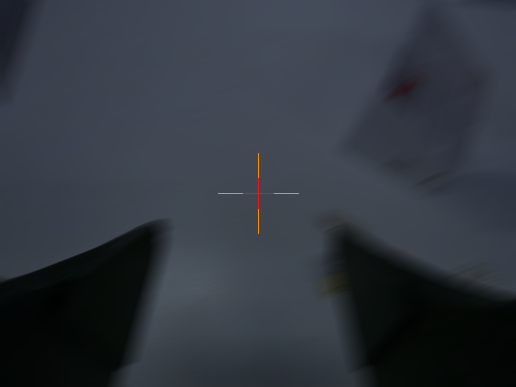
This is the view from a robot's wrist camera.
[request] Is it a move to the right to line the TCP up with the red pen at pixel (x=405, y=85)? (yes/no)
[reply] Yes.
